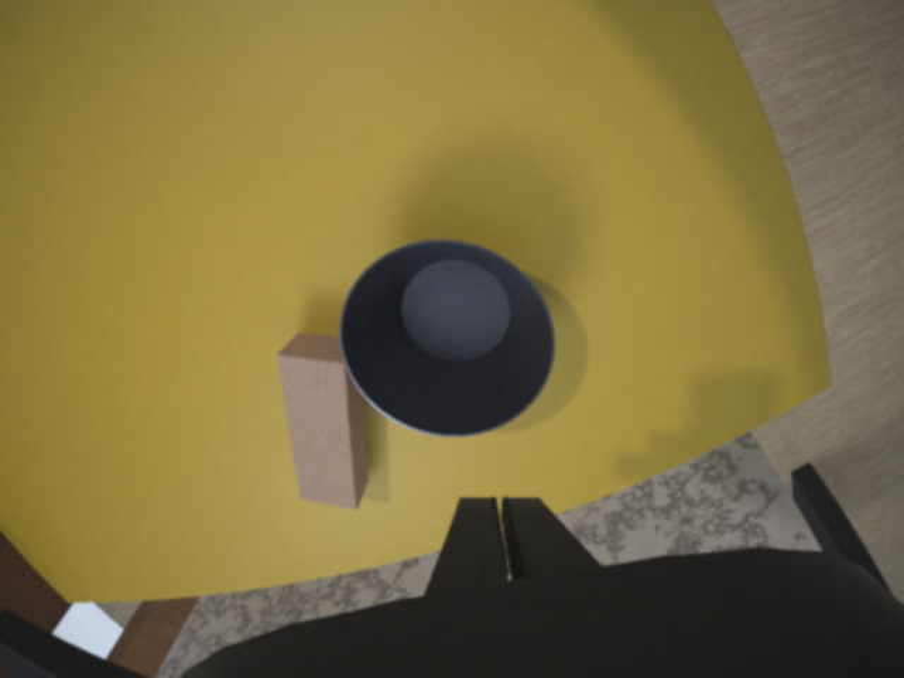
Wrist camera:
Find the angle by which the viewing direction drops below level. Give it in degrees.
64

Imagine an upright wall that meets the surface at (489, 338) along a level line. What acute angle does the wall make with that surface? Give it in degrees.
89

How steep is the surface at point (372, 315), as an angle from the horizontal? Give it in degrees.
66

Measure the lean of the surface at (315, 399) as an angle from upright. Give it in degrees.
90

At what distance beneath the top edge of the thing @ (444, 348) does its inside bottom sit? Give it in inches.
2

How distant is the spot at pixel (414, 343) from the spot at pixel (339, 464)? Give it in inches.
4

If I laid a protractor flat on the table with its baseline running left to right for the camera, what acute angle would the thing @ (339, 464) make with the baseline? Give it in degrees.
87

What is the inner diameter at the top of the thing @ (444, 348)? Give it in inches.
4

